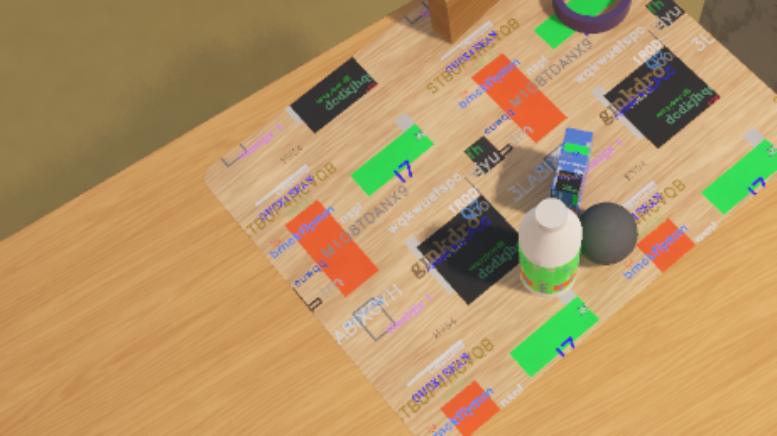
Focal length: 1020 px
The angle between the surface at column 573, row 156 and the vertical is 90 deg.
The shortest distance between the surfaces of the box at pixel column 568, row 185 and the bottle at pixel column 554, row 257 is 2.5 centimetres.
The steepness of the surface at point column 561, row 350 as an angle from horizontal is 2 deg.
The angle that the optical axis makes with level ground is 67 deg.
